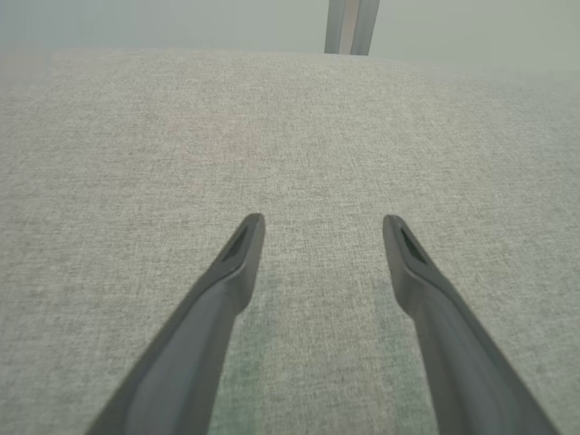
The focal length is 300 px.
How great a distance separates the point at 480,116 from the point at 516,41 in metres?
0.620

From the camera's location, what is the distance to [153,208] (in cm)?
14.9

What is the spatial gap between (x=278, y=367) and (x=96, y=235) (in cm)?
9.9

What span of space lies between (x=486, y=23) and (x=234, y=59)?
616 mm

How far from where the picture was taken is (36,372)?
10.5cm

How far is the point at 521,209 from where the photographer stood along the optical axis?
0.511 ft

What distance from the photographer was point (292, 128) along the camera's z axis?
0.643 ft

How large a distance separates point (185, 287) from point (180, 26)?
586 millimetres

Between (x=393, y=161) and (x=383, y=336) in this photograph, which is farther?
(x=393, y=161)

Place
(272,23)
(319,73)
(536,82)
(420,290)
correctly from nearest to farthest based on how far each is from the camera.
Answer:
(420,290) < (319,73) < (536,82) < (272,23)

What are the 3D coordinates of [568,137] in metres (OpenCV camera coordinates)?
(0.224, -0.065, 0.212)

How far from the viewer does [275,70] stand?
0.873 ft

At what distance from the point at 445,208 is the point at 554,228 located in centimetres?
6.3

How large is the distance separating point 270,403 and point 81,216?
120 mm

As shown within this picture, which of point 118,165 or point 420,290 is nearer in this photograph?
point 420,290

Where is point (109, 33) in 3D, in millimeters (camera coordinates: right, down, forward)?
(-326, -333, 535)

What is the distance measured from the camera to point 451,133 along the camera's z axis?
202 mm

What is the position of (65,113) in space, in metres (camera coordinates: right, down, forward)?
(-0.149, -0.069, 0.200)

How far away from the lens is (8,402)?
0.099 metres

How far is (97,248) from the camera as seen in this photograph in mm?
134

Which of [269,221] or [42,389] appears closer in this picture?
[42,389]

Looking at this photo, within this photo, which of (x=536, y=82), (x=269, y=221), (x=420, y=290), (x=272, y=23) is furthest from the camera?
(x=272, y=23)

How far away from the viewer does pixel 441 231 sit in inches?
5.67
